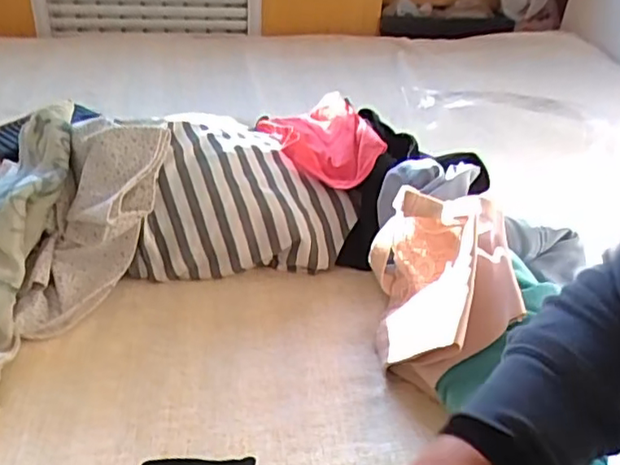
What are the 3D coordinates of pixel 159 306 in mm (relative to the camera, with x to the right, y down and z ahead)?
(-176, 86, 728)

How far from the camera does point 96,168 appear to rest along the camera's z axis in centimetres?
68.0

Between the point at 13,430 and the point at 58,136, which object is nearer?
the point at 13,430

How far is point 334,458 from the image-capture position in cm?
58.9

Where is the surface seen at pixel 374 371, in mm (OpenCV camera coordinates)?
(71, 153, 679)

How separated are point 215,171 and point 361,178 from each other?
183 millimetres

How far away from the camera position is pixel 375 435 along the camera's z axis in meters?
0.611

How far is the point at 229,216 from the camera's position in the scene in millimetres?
752

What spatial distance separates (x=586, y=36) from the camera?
44.30 inches

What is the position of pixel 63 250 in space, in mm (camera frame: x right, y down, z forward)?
(-278, 21, 700)

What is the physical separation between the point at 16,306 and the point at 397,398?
41.9 centimetres

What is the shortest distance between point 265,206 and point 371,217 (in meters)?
0.147

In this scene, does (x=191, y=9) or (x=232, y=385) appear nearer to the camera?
(x=232, y=385)

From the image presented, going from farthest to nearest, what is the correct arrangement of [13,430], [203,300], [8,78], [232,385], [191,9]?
[191,9], [8,78], [203,300], [232,385], [13,430]

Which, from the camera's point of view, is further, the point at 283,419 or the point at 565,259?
the point at 565,259

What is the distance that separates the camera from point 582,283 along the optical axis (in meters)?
0.396

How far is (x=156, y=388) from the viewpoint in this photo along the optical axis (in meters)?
0.627

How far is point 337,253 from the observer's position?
81.4 centimetres

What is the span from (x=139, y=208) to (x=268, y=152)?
194 millimetres

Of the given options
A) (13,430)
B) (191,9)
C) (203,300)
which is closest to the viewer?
(13,430)

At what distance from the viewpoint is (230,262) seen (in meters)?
0.776

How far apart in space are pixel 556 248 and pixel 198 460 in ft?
1.493

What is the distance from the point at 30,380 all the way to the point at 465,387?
43.2cm
